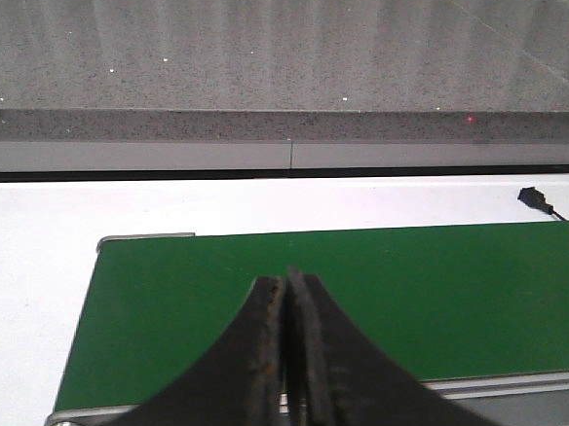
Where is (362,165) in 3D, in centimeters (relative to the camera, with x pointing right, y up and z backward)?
(10.2, 6.1, -61.7)

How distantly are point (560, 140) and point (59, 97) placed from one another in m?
0.611

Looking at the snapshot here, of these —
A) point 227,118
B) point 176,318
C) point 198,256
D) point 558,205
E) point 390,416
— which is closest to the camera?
point 390,416

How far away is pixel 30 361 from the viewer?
385 millimetres

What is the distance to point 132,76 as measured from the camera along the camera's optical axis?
60.4 centimetres

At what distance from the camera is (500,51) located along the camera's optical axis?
745 millimetres

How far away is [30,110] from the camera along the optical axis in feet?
1.717

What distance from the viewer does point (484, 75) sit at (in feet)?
2.159

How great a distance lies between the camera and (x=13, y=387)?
36.7 cm

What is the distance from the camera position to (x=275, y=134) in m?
0.569

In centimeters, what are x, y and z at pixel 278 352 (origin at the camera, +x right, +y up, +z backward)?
(-0.1, -2.7, -9.2)

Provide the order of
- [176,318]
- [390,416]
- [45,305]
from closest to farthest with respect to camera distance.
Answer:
[390,416] → [176,318] → [45,305]

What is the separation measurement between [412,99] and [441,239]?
0.236 m

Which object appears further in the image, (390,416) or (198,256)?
(198,256)

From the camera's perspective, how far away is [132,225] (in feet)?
1.715

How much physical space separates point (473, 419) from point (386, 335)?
0.932ft

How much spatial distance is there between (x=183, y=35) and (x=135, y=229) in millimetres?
369

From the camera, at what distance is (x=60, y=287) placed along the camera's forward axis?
0.446m

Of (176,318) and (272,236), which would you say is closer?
(176,318)

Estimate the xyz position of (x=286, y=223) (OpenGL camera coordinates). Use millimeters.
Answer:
(3, -11, -538)

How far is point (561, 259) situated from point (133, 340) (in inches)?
13.53

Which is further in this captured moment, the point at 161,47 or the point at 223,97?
the point at 161,47
